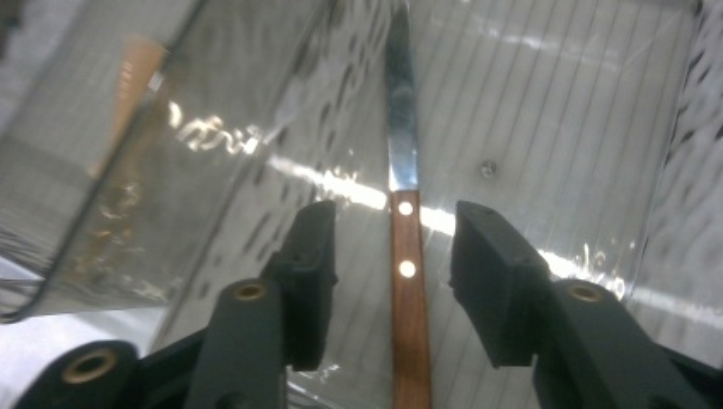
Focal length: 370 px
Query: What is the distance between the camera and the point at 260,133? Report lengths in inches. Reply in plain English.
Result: The distance from the camera to the point at 260,133 is 7.9 inches.
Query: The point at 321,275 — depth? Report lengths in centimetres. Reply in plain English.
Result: The point at 321,275 sits 7.7 centimetres from the camera.
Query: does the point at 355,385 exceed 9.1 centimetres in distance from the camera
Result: yes
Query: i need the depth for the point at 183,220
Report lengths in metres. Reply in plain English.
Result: Along the camera's viewing axis, the point at 183,220 is 0.163 metres out.
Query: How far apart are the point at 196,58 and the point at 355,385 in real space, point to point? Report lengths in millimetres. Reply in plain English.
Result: The point at 355,385 lies at a distance from the point at 196,58 of about 150 millimetres.
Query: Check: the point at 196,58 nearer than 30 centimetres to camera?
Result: yes
